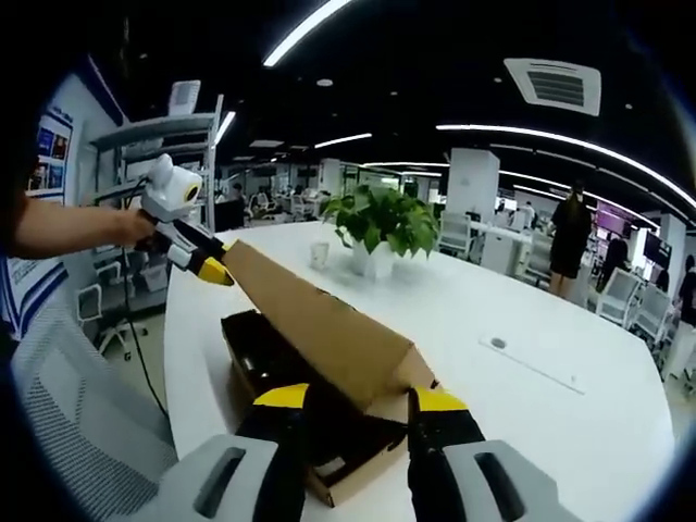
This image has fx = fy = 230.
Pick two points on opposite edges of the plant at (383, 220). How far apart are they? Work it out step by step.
Actual size ≈ 36.6 cm
Endpoints: (323, 213), (437, 228)
Apparent size = sqrt((437 - 323)^2 + (228 - 213)^2) = 115 px
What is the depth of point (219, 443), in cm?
5.2
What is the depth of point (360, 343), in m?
0.113
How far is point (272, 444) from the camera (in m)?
0.058
